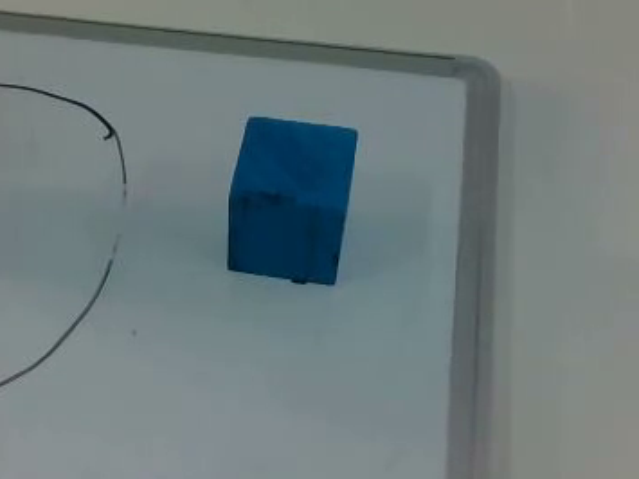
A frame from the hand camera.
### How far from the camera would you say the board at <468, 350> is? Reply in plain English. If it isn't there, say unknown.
From where the picture was taken, the board at <468, 350> is about 47.5 centimeters away.

